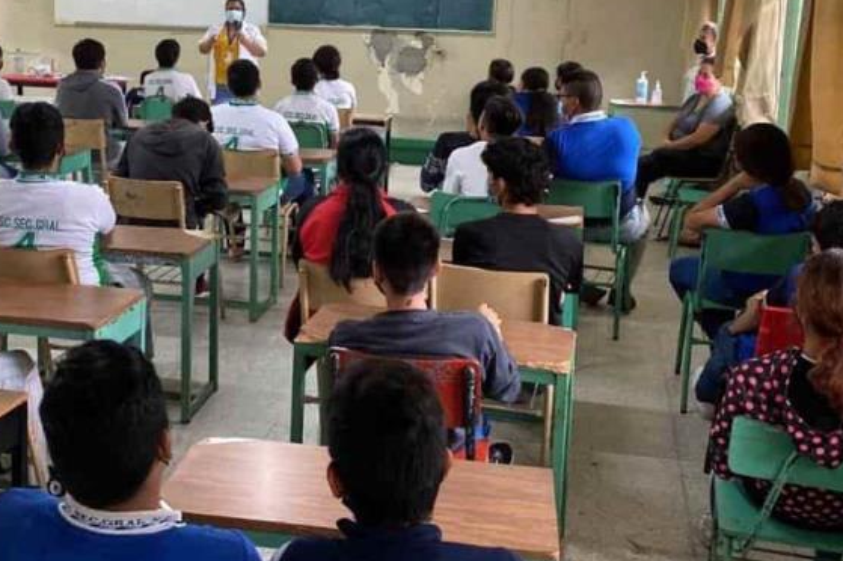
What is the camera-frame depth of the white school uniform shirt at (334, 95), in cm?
710.2
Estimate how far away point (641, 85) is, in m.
8.941
